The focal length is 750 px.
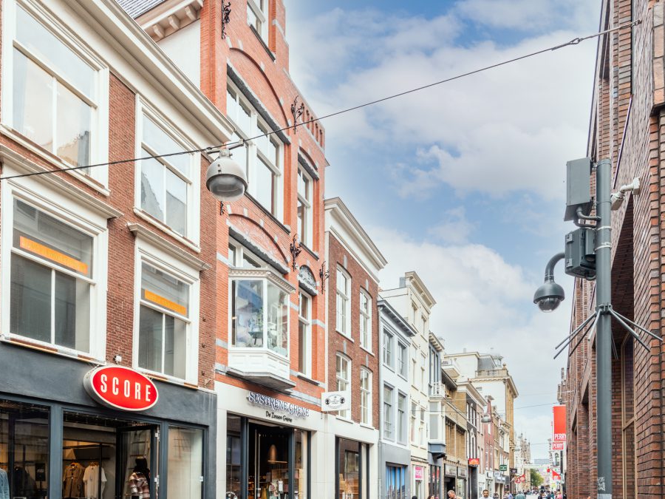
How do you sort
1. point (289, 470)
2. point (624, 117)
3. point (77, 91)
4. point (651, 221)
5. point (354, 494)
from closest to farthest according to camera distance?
point (651, 221) < point (624, 117) < point (77, 91) < point (289, 470) < point (354, 494)

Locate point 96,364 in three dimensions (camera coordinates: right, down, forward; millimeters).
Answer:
(-3939, 1911, 12535)

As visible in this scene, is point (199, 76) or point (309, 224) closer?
point (199, 76)

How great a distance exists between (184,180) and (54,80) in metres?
4.63

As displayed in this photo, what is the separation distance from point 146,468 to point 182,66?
9.70 meters

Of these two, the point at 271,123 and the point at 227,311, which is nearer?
the point at 227,311

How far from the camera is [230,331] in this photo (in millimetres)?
18523

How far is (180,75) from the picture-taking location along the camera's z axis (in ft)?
51.4

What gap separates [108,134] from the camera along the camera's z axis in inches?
538

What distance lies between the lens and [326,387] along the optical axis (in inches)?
977

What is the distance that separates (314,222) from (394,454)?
13.5 metres

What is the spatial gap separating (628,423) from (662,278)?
5.24m

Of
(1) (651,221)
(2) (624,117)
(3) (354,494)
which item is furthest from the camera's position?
(3) (354,494)

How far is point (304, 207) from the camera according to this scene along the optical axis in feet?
82.2

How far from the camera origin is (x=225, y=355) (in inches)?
708

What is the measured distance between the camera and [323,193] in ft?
86.1

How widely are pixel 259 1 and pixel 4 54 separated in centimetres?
1286

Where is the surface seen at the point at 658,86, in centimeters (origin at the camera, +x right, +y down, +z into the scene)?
(302, -151, 693)

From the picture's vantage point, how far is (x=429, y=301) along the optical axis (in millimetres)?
45046

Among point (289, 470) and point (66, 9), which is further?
point (289, 470)

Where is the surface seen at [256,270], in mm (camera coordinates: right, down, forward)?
(-1913, 536, 18771)

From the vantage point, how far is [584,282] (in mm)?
18622

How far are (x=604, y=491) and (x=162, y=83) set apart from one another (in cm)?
1244
